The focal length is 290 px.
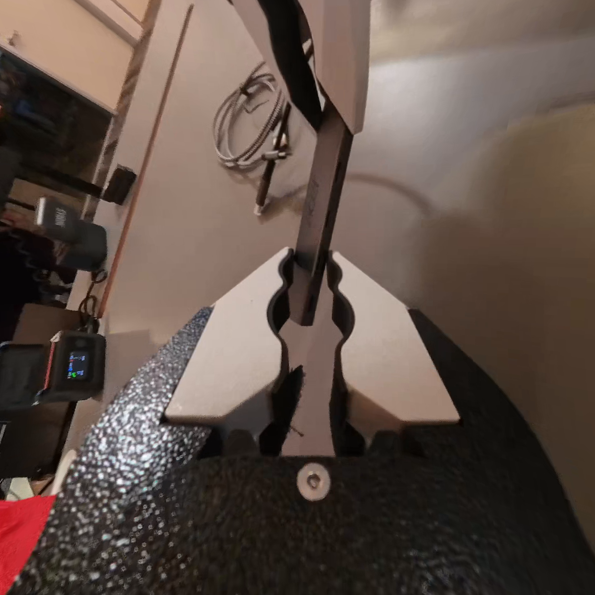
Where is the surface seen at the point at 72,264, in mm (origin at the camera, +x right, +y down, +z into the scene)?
(-339, -52, 451)

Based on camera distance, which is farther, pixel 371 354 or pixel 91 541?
pixel 371 354

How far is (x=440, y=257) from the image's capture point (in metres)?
0.147

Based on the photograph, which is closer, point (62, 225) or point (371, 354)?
point (371, 354)

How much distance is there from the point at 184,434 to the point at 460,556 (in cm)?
5.3

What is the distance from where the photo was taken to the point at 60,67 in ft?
9.771

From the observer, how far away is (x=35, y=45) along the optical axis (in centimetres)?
282.0

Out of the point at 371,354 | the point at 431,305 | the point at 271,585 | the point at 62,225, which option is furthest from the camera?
the point at 62,225

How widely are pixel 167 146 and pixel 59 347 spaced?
11.53 inches

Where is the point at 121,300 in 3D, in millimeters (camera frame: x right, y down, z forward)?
(-230, 1, 392)

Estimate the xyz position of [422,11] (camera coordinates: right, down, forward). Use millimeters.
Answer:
(86, -196, 181)

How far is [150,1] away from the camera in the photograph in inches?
136.51

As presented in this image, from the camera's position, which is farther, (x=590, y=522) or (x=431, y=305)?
(x=431, y=305)

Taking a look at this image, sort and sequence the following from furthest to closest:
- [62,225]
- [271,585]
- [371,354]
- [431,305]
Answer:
[62,225], [431,305], [371,354], [271,585]

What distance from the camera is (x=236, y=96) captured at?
0.992ft

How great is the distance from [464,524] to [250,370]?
52 millimetres

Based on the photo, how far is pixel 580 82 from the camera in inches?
4.75

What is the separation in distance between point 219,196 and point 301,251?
0.193 m

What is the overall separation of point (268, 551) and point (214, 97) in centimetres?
42.7

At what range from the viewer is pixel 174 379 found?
7.6 centimetres

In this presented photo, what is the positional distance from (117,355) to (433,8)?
44.9 centimetres

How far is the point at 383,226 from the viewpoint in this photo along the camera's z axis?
172mm

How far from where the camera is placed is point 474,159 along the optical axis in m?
0.144
